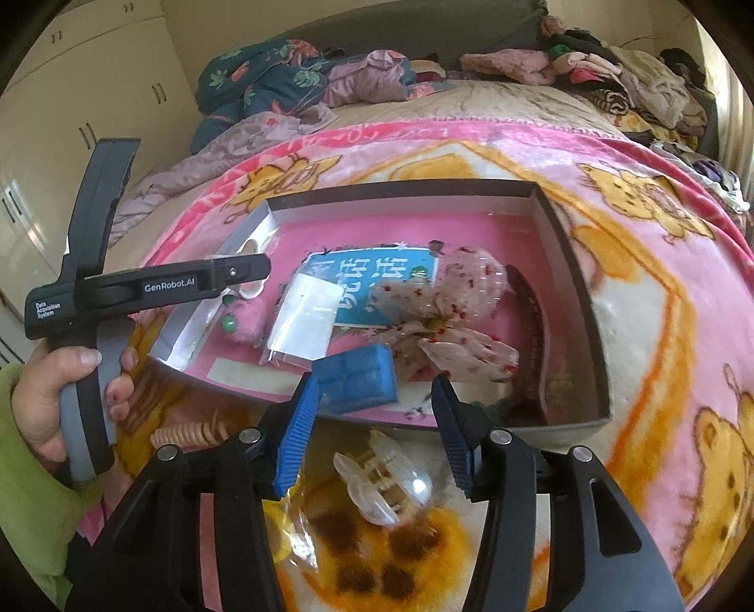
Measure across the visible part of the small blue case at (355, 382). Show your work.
Real size ≈ 3.1 cm
Edge pixels: (348, 350), (361, 409)
Apparent size = sqrt((361 - 348)^2 + (409 - 350)^2) = 60 px
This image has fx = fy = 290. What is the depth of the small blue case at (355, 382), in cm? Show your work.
Depth = focal length * real size / apparent size = 290 * 3.1 / 60 = 15.0 cm
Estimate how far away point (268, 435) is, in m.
0.07
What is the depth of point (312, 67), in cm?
87.9
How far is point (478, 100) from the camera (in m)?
0.70
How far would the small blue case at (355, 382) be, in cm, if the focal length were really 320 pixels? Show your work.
Depth = focal length * real size / apparent size = 320 * 3.1 / 60 = 16.5 cm
